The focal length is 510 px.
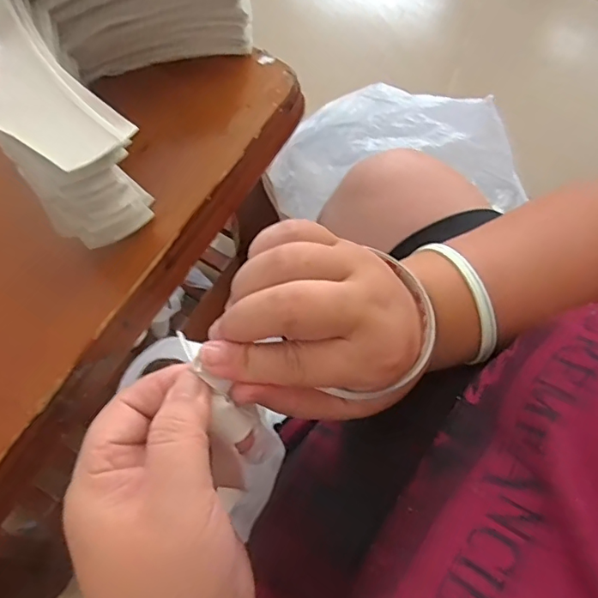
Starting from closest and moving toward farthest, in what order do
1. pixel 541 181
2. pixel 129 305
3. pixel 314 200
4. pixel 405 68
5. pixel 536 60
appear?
1. pixel 129 305
2. pixel 314 200
3. pixel 536 60
4. pixel 405 68
5. pixel 541 181

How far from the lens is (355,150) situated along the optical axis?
72.1cm

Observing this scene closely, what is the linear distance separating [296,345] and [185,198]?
0.271 metres

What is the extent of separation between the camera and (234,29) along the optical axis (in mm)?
487

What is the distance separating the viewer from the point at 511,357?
0.839 feet

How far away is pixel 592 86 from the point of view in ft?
3.888

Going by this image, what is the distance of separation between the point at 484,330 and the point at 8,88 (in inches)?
13.41

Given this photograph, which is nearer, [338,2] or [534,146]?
[338,2]

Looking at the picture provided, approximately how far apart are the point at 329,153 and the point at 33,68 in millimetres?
483

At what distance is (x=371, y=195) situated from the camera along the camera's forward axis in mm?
442

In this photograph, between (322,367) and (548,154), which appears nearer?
(322,367)

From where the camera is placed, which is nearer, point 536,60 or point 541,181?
point 536,60

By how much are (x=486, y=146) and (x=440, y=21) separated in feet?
2.251

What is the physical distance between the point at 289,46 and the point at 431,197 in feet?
4.314

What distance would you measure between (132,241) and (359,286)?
27.7cm

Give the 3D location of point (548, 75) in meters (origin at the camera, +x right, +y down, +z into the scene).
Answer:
(0.606, -0.544, 1.194)

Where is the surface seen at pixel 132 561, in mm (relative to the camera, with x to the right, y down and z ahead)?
(-57, 90, 181)

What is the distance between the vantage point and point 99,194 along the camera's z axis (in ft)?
1.162

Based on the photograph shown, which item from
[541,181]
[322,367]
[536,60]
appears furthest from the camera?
[541,181]

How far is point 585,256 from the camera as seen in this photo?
0.300 meters

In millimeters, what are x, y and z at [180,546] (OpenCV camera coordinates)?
(-42, 87, 188)

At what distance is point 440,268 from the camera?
29.2 cm

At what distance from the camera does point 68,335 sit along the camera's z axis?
15.95 inches
